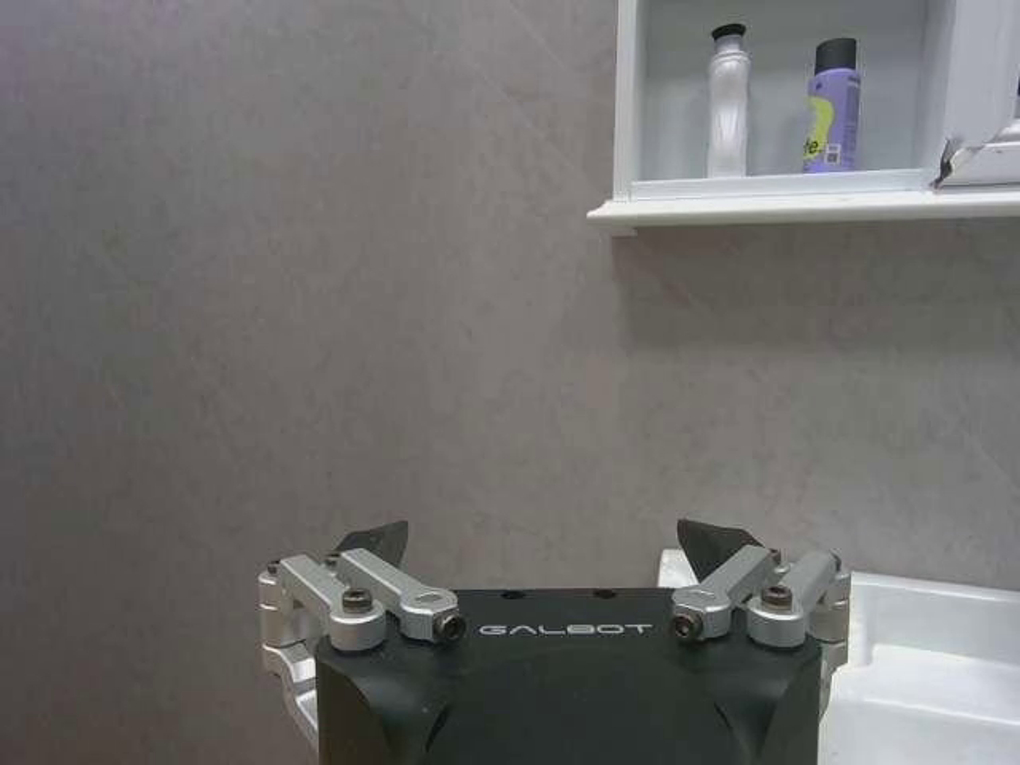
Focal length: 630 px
(1) Could you tell me the width of the purple bottle at x=834, y=91?
Solution: 4.1cm.
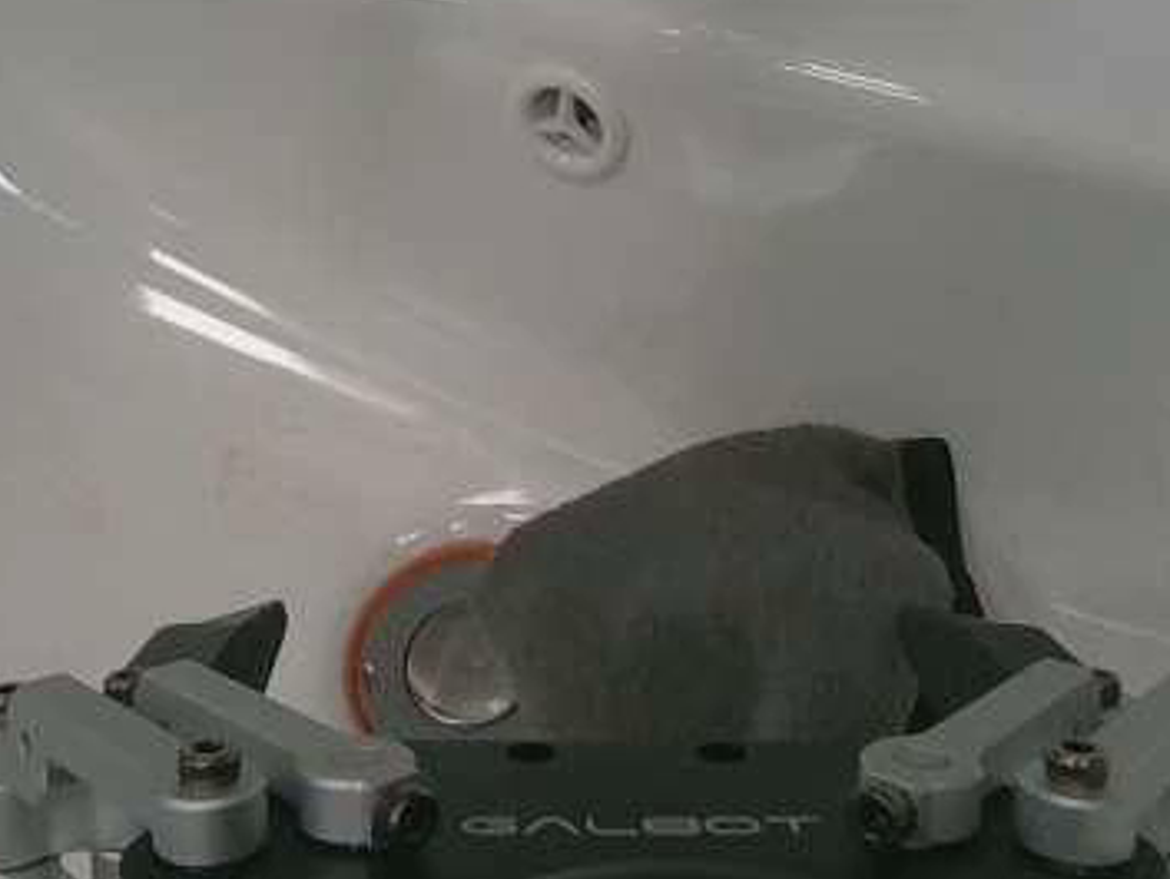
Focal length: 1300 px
(2) Could you tell me the width of the drain at x=581, y=137?
Solution: 2.8cm.
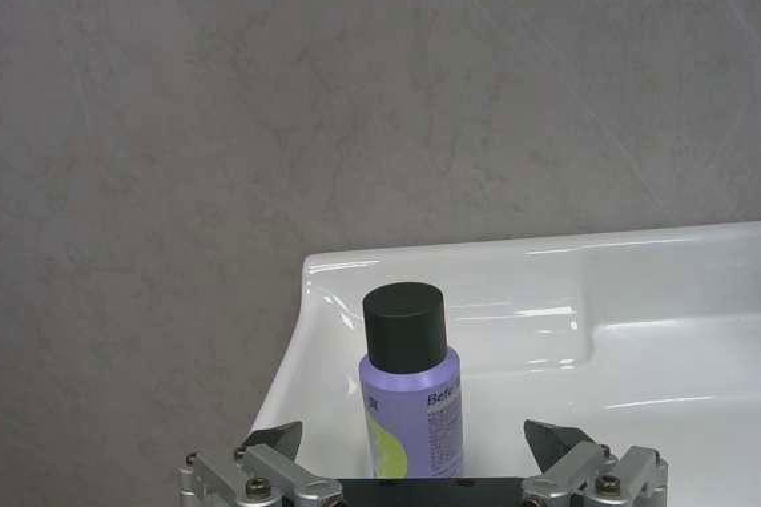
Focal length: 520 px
(3) Could you tell me the width of the black ribbed cap at x=405, y=312?
Solution: 3.2cm.
